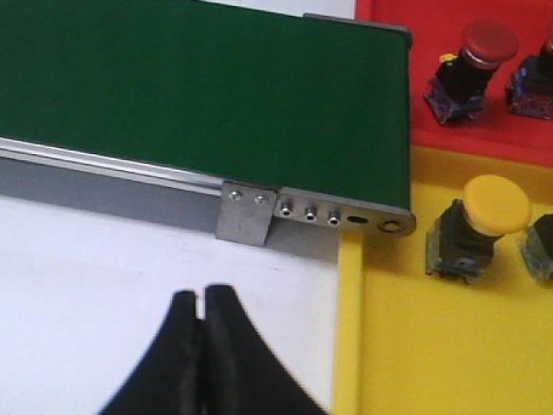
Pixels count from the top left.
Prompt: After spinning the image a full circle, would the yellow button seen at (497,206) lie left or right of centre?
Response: right

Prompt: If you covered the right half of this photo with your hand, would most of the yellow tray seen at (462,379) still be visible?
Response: no

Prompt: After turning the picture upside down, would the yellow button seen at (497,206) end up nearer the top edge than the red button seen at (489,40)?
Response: yes

